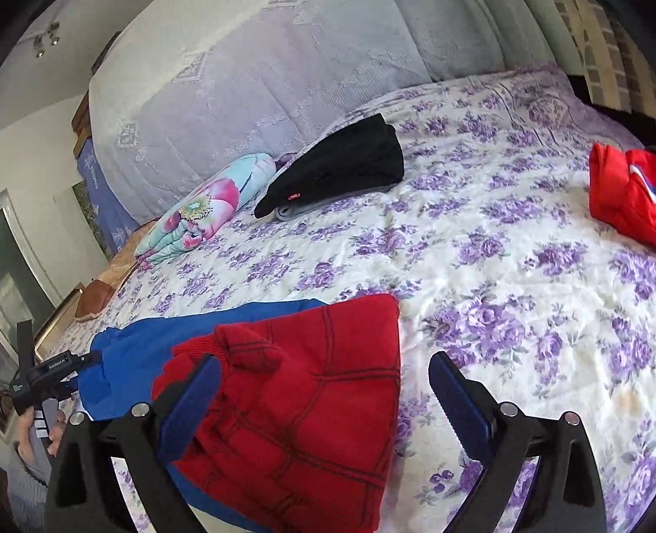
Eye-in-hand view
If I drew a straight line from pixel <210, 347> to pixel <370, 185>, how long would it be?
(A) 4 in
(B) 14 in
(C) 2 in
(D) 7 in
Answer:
(B) 14 in
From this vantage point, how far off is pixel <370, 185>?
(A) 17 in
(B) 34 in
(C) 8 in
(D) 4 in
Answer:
(A) 17 in
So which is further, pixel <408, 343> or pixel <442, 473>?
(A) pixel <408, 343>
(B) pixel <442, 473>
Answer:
(A) pixel <408, 343>
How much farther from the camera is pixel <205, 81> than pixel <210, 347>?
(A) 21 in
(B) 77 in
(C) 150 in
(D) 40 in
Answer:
(A) 21 in
